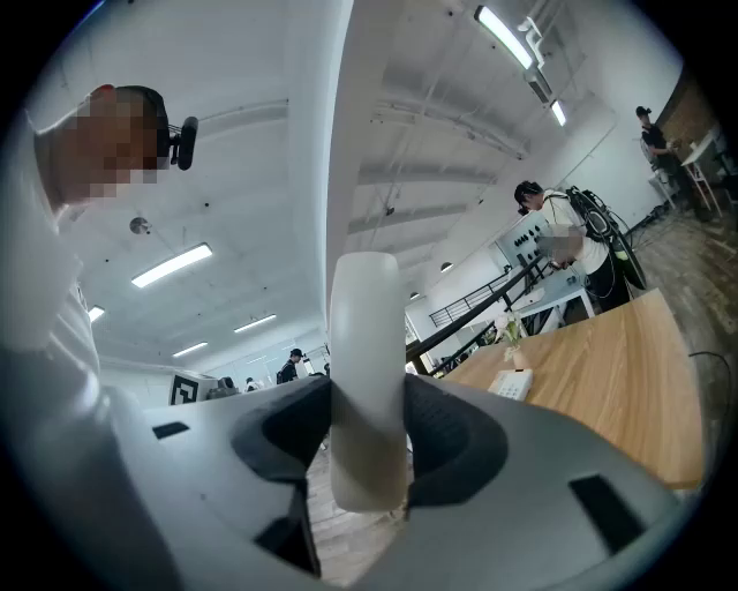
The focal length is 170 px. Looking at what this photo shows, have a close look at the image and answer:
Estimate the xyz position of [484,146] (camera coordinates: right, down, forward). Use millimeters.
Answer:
(2649, -3308, 2851)

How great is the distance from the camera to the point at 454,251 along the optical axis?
22.388 ft

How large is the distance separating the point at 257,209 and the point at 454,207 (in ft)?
19.293

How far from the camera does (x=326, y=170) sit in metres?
0.928

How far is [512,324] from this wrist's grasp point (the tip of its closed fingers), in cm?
78.9

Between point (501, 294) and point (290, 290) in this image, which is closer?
point (501, 294)

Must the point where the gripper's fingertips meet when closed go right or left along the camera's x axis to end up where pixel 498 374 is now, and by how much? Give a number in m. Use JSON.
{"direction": "right", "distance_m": 0.553}

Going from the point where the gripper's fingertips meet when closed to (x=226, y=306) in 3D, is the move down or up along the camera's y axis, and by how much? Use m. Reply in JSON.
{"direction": "down", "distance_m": 0.378}

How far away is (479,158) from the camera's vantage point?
10.668 feet

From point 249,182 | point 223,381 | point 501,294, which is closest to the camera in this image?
point 223,381

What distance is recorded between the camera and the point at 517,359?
0.567 metres

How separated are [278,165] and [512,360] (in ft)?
10.371

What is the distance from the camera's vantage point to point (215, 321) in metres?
4.196

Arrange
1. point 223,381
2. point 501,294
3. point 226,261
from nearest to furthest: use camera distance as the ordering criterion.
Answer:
point 223,381
point 501,294
point 226,261

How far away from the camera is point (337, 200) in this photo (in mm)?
1161

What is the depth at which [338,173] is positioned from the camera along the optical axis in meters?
0.960

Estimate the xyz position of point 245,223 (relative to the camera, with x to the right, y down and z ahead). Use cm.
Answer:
(-209.8, -114.1, 248.6)

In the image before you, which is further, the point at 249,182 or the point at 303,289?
the point at 303,289

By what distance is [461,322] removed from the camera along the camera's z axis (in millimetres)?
1416

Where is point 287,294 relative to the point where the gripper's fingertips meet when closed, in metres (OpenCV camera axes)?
(-2.512, 0.077, 5.015)

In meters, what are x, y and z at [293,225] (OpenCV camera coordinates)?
(-1.449, -1.249, 3.087)

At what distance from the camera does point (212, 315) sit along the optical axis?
3.961 metres

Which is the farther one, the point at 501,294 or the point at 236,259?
the point at 236,259

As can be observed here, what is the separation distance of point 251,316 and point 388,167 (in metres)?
5.586

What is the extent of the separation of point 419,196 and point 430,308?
6.330m

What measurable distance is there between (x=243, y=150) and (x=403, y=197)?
338.0 centimetres

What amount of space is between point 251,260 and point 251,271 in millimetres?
406
